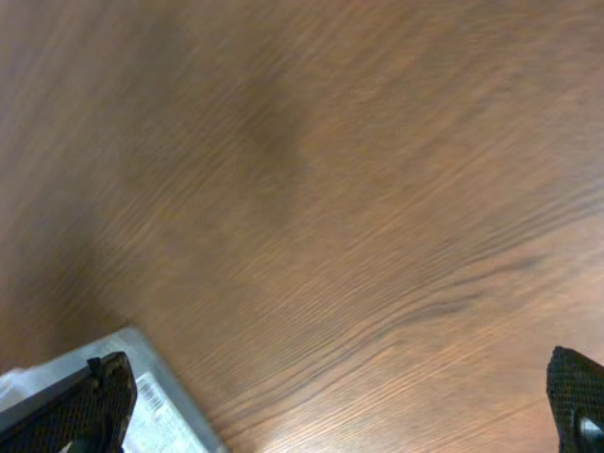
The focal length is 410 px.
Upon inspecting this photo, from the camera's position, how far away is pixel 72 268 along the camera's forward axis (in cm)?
37.2

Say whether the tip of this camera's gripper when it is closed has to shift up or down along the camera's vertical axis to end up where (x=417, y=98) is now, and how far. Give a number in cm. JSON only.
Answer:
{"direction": "up", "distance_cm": 10.9}

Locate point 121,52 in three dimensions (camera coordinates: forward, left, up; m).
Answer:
(0.308, 0.132, 0.128)

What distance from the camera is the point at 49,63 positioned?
338mm

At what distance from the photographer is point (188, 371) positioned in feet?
1.119

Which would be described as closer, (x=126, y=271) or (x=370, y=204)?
(x=370, y=204)

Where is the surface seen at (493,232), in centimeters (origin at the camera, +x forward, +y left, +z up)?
(23.0, -11.2, -0.3)

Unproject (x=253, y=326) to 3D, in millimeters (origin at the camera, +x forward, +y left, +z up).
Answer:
(308, 35, -75)

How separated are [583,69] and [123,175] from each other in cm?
31.4

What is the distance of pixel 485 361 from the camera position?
0.246 meters

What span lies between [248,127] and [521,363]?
9.01 inches

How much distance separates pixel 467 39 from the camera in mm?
217

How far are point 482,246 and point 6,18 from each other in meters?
0.409

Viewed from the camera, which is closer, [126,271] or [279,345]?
[279,345]

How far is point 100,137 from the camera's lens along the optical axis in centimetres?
33.1

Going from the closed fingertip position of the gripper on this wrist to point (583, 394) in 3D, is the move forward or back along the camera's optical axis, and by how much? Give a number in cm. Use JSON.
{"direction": "back", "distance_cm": 1.7}

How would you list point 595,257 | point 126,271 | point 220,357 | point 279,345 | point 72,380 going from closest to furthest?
1. point 72,380
2. point 595,257
3. point 279,345
4. point 220,357
5. point 126,271

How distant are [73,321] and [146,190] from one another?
156mm

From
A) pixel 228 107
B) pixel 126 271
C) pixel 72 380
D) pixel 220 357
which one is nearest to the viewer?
pixel 72 380

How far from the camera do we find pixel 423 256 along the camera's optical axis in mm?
248

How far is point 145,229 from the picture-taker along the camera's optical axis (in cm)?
33.0

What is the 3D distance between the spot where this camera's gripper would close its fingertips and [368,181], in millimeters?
174

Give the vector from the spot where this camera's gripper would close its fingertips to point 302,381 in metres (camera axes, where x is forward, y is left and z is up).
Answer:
(0.206, 0.005, -0.080)

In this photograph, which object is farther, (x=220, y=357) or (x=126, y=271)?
(x=126, y=271)

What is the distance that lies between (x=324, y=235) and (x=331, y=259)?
0.055ft

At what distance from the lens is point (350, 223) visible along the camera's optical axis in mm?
263

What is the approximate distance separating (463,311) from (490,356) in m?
0.033
